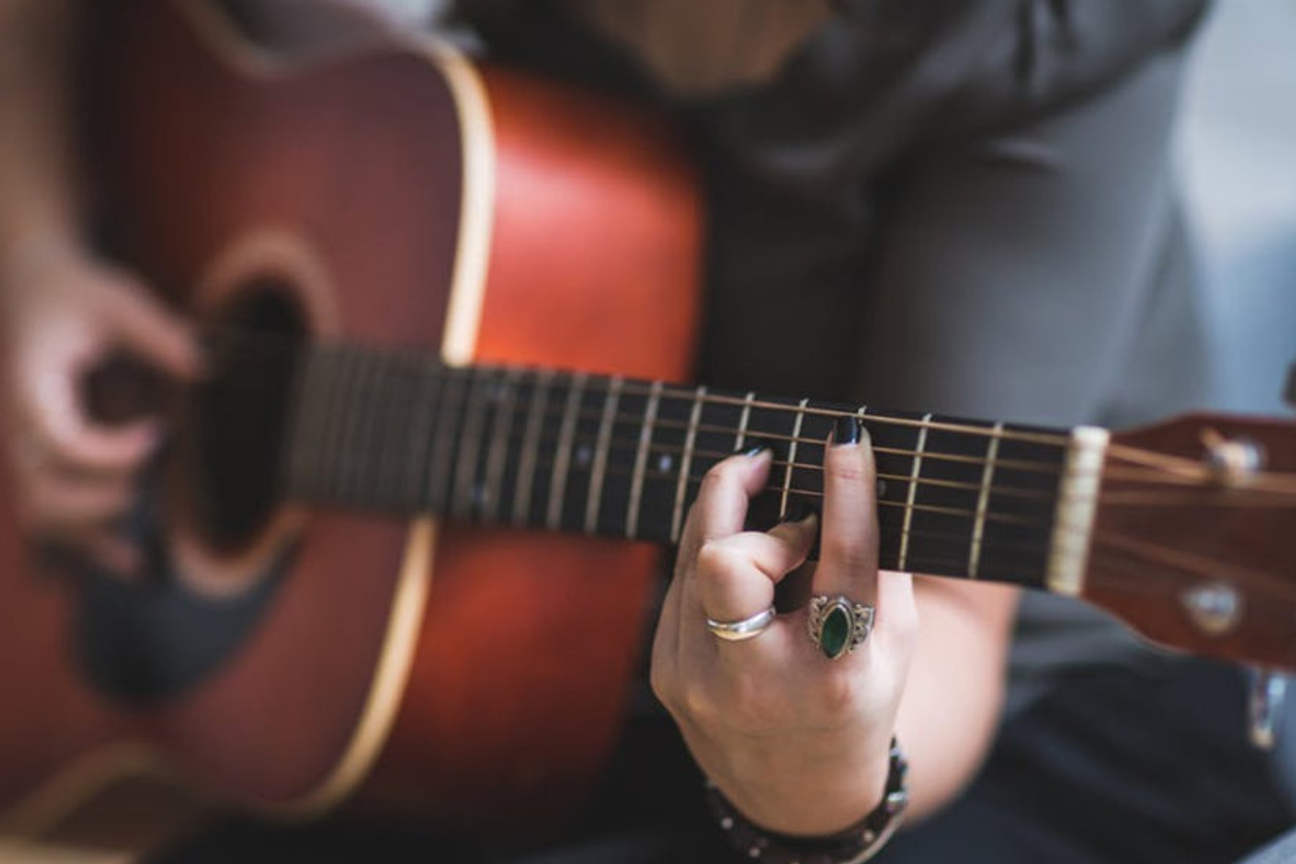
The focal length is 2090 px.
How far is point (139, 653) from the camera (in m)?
1.07
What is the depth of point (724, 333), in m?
0.95
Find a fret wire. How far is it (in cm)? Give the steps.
Location: (602, 455)
Endpoints: (588, 533), (615, 377)
Apparent size = √((615 - 588)² + (533 - 377)²) = 158 px
Actual size ≈ 5.6 cm
Distance = focal length · actual size / apparent size = 2090 · 5.6 / 158 = 74.1 cm
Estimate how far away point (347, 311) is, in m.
0.97
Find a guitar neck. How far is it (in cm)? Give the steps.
Location: (671, 450)
Endpoints: (293, 419), (1093, 508)
Apparent size = √((1093 - 293)² + (508 - 419)²) = 805 px
Actual size ≈ 27.7 cm
Distance = focal length · actual size / apparent size = 2090 · 27.7 / 805 = 71.9 cm
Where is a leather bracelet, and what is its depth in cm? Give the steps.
Location: (818, 847)
Endpoints: (737, 849), (902, 816)
Apparent size = √((902 - 737)² + (849 - 816)²) = 168 px
Actual size ≈ 5.8 cm
Distance = focal length · actual size / apparent size = 2090 · 5.8 / 168 = 72.2 cm
